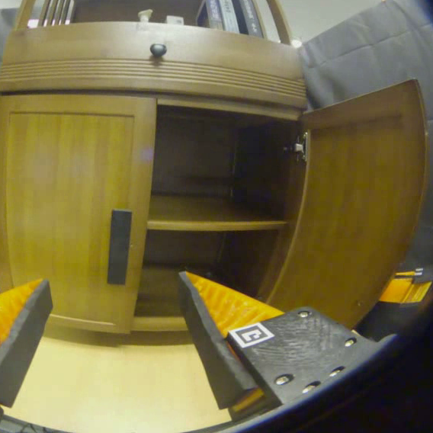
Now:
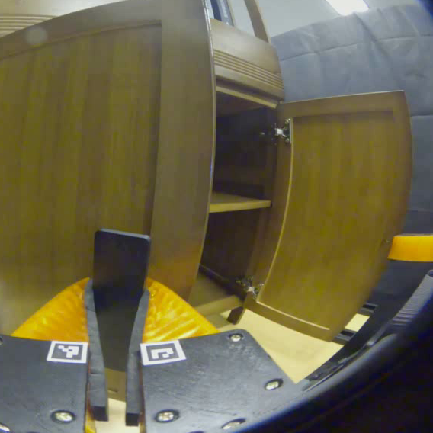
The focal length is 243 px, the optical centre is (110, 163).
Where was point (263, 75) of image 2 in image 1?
[280, 85]
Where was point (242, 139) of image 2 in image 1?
[272, 153]
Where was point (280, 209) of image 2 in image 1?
[292, 230]
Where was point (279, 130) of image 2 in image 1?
[298, 145]
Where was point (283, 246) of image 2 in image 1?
[287, 274]
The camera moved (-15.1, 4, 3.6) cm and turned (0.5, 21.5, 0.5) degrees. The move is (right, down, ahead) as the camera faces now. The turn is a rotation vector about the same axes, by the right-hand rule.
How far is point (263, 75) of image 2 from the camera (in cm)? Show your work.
Match in image 1: (280, 85)
Lens distortion: too large to triangulate
Depth by eye ≈ 38.5 cm
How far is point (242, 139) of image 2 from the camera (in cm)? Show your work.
Match in image 1: (272, 153)
Lens distortion: too large to triangulate
Depth by eye ≈ 52.3 cm
